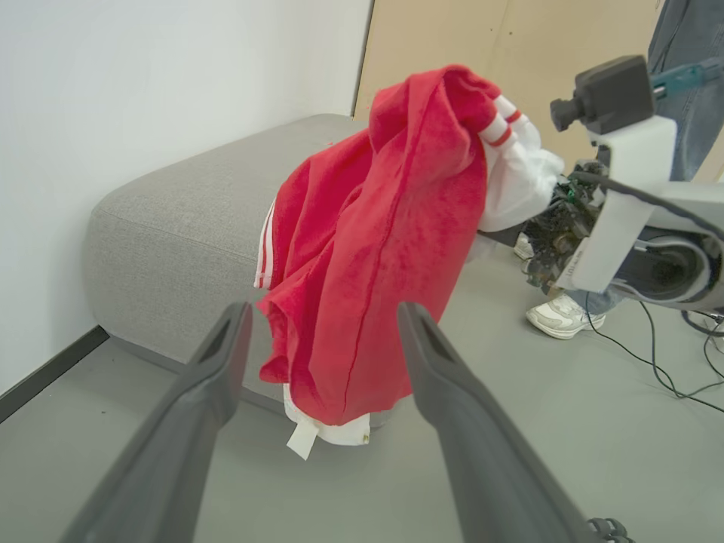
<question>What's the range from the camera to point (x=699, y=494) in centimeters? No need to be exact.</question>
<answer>70</answer>
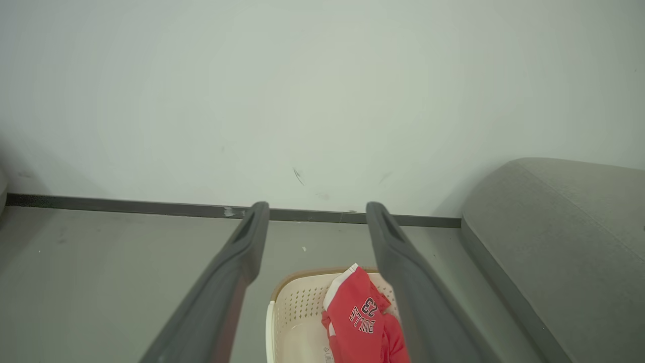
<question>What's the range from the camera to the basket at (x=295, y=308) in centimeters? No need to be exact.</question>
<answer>49</answer>
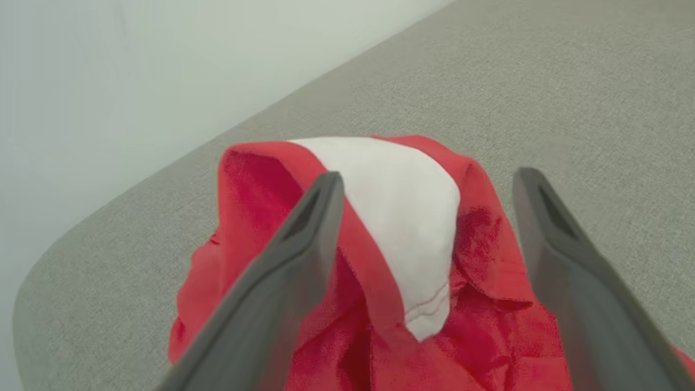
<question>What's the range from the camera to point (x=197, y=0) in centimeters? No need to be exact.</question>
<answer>46</answer>
